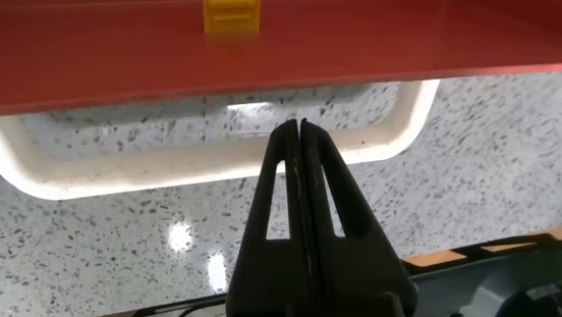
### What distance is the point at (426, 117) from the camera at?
The camera is 16.0 cm from the point at (426, 117).

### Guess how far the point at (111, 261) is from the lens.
Looks like 18.4 cm.

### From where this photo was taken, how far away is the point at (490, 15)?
The point at (490, 15) sits about 11.9 cm away.

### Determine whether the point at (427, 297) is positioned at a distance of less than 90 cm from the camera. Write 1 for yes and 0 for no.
1

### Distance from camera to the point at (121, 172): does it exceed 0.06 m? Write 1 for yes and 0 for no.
1

